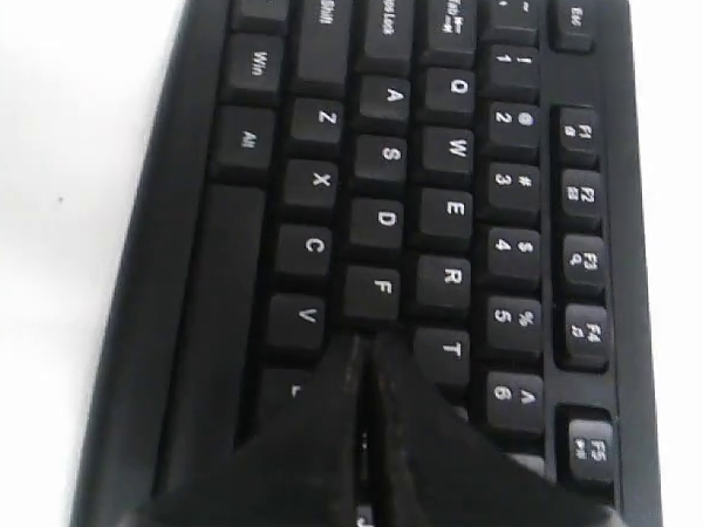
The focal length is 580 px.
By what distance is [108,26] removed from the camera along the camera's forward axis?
0.620ft

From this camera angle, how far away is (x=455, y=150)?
0.536 ft

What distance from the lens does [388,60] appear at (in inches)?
6.67

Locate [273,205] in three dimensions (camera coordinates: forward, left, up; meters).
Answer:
(0.159, 0.022, 0.016)

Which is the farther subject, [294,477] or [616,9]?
[616,9]

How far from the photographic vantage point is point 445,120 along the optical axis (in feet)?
0.549

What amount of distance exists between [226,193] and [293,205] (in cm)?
1.9

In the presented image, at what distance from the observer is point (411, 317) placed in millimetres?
154

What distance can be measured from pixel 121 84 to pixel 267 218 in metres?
0.072

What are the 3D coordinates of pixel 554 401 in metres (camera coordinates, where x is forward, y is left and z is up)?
(0.151, -0.052, -0.035)

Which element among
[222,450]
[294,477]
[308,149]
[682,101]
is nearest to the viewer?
[294,477]

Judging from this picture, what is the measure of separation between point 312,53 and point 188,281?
0.075 m

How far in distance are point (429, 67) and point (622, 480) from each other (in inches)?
4.84

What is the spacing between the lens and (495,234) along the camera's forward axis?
158mm

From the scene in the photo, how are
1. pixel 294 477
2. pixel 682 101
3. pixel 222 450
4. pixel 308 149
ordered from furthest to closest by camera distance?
pixel 682 101 → pixel 308 149 → pixel 222 450 → pixel 294 477

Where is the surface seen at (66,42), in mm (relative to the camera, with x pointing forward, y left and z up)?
(187, 92, 71)

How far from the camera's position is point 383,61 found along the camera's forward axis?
169 mm

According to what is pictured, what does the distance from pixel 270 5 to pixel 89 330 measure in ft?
0.357

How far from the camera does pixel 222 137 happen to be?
0.534 feet

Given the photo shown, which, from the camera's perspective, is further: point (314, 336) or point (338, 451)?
point (314, 336)

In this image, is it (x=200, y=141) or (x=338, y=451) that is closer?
(x=338, y=451)

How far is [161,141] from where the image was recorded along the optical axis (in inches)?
6.60

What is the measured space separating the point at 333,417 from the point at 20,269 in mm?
129
